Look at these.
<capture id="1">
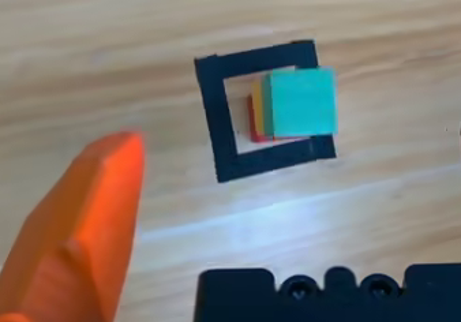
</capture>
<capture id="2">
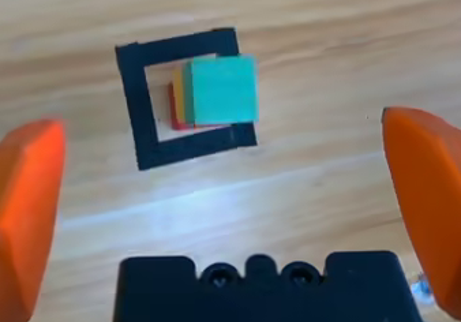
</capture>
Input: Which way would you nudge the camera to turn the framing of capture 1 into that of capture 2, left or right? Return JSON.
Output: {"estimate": "right"}
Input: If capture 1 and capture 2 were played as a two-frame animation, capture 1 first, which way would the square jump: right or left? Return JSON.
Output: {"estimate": "left"}
